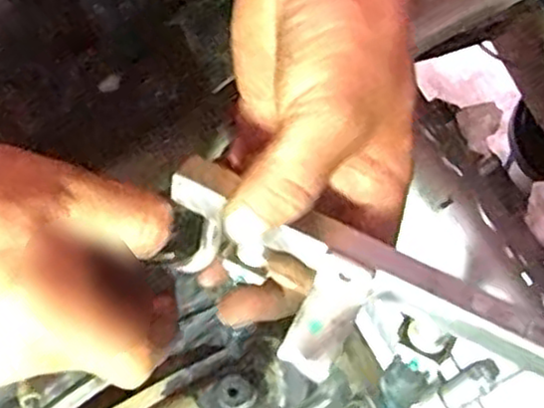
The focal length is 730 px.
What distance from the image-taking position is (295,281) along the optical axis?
280 mm

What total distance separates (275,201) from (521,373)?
198mm

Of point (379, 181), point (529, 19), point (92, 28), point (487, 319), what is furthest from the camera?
point (529, 19)

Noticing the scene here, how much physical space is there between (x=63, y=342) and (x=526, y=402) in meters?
0.237

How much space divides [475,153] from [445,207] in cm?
9.0

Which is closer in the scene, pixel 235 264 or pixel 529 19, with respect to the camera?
pixel 235 264

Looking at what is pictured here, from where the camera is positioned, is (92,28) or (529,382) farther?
(92,28)

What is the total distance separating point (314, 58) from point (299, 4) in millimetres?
23

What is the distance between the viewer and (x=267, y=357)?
415 millimetres

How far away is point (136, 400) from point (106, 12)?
25.6 cm

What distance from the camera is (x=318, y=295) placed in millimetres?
272

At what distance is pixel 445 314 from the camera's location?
0.264 m

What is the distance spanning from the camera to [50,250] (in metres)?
0.268

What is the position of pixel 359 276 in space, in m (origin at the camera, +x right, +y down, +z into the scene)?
(0.032, 0.026, 0.267)

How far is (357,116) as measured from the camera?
9.76 inches

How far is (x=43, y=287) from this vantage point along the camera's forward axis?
261 mm

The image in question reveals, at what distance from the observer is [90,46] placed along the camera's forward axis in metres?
0.495

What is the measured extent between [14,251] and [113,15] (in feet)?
0.906

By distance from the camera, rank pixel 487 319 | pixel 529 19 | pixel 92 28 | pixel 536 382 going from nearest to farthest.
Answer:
pixel 487 319 < pixel 536 382 < pixel 92 28 < pixel 529 19

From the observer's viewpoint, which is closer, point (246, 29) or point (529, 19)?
point (246, 29)

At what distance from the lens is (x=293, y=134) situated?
246 millimetres

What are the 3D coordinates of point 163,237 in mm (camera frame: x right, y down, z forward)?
(-41, 13, 289)

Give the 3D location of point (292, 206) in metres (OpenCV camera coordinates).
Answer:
(0.007, 0.001, 0.251)
